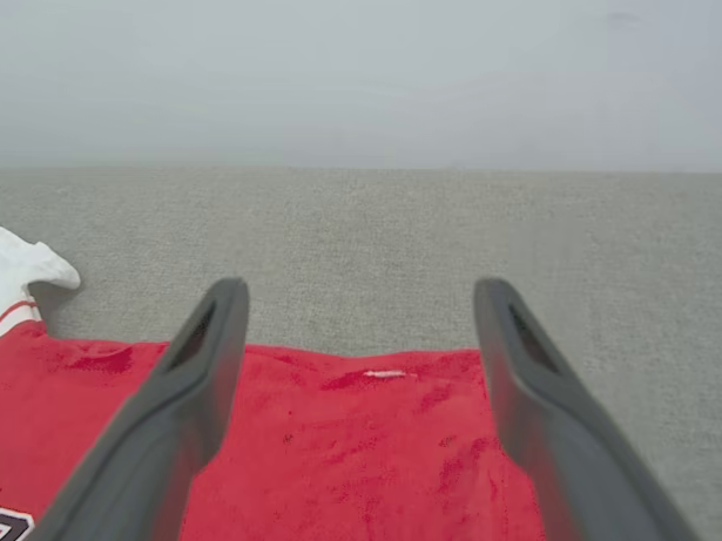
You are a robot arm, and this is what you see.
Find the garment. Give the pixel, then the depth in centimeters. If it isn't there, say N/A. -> 335,481, 25.1 cm
